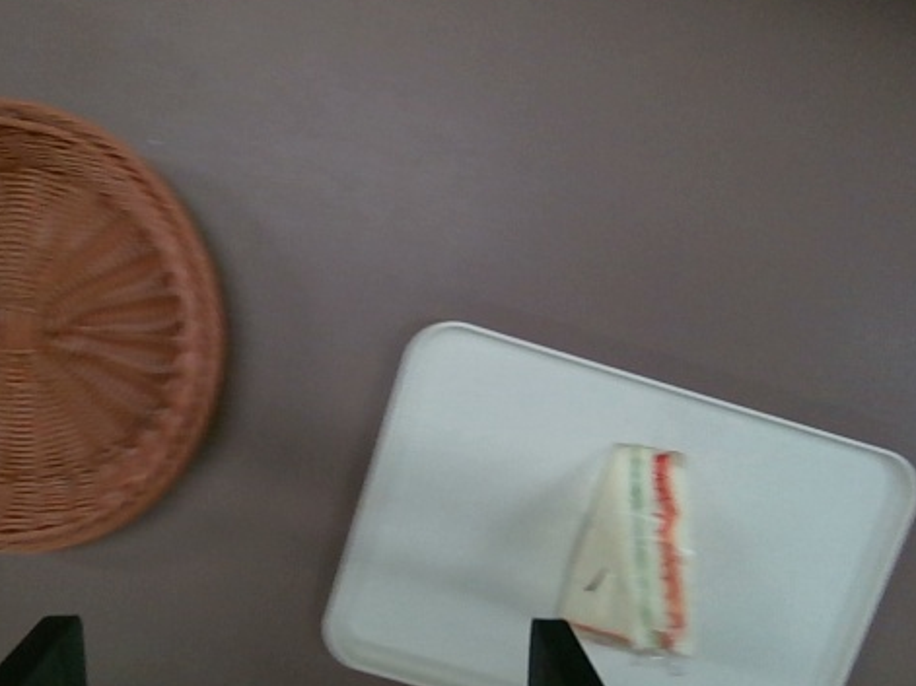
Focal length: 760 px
At what distance from the camera does the basket at (4, 317) appear? A rough figure will do. Answer N/A if you can't see it. -> It's 52 cm away.
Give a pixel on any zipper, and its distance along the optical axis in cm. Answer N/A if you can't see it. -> N/A
Find any tray and give the pixel. Answer N/A if you can't see it. -> (481, 492)
